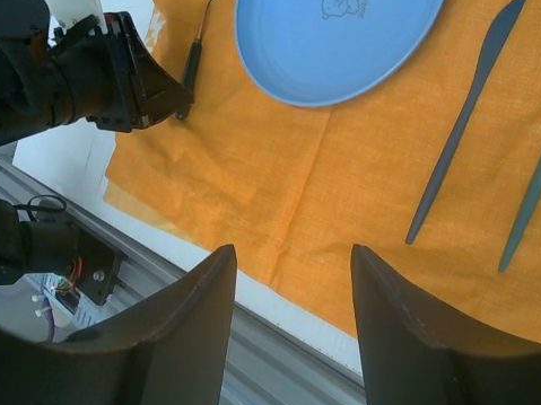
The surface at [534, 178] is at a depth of 10.7 inches.
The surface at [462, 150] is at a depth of 11.9 inches.
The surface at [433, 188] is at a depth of 12.2 inches.
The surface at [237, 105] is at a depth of 17.2 inches.
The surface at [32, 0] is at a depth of 12.0 inches.
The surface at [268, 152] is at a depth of 16.1 inches.
